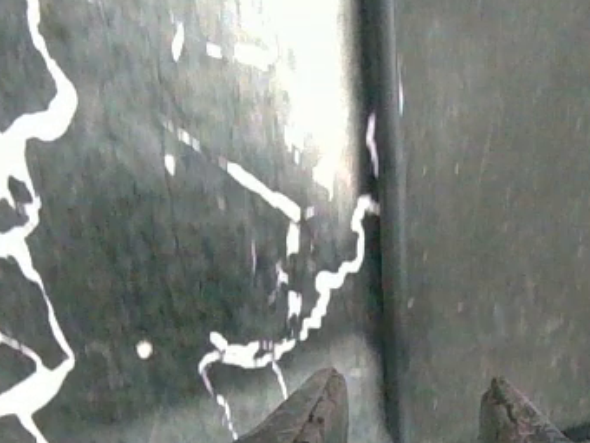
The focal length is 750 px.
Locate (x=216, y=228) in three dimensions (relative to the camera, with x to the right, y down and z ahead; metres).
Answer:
(-0.015, 0.002, 0.152)

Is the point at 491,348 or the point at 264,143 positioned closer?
the point at 264,143

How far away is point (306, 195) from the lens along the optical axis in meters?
0.153

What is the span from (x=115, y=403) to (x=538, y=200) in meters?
0.101

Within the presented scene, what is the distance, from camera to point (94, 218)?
14.7 centimetres

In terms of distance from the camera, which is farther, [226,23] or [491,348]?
[491,348]

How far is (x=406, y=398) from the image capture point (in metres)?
0.175

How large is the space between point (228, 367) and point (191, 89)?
0.193 ft

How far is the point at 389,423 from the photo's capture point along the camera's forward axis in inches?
6.97

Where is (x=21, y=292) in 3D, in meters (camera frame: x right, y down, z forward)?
(-0.050, 0.014, 0.150)

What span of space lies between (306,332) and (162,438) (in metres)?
0.039

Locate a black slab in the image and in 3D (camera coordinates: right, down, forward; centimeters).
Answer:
(535, 188), at (5.3, -0.7, 16.2)

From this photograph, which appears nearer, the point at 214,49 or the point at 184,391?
the point at 214,49

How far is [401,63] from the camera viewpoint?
0.147 metres

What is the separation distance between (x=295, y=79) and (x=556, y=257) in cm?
7.4

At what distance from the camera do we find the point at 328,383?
13.8 centimetres

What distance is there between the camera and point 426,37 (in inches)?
5.77

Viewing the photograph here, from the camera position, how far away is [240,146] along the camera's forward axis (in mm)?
147
